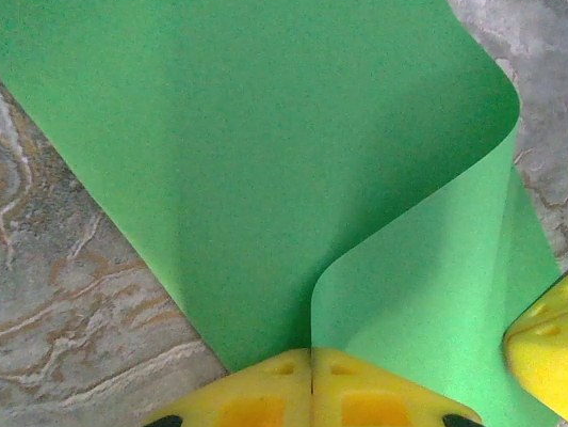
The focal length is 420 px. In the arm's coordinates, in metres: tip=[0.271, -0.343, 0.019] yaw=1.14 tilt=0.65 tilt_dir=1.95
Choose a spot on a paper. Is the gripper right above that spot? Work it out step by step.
Paper: pixel (254, 112)
Going straight down, the gripper lands at: (305, 369)
Offset right in the image ≈ -0.013 m
Offset up in the image ≈ 0.057 m
Image right, in the arm's axes = (cos(yaw), sin(yaw)) = (cos(1.14), sin(1.14)) = (0.418, 0.909)
Image up, in the arm's axes = (-sin(yaw), cos(yaw)) = (-0.909, 0.418)
Move = offset right × image right + offset up × image up = -0.013 × (0.418, 0.909) + 0.057 × (-0.909, 0.418) = (-0.057, 0.012) m
Goal = tip + move = (0.271, -0.343) + (-0.057, 0.012) = (0.214, -0.331) m
Length of the move = √((-0.057)² + 0.012²) = 0.058 m
Lined up (within 0.02 m)? 0.058 ≥ 0.02, so no
